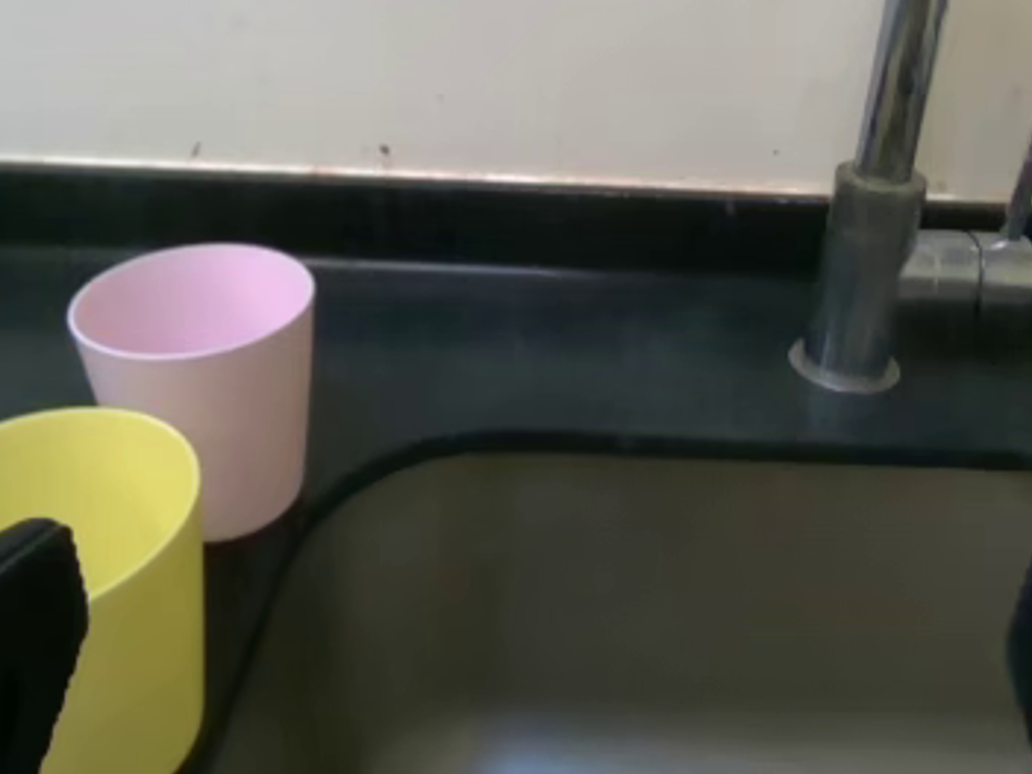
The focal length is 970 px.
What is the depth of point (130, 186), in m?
0.496
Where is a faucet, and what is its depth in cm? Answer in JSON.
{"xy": [892, 263], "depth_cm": 39.4}
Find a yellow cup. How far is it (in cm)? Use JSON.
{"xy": [86, 469], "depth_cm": 25.8}
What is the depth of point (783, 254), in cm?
50.0
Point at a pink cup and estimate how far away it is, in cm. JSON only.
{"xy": [192, 319], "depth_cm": 34.3}
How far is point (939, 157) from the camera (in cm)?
50.1
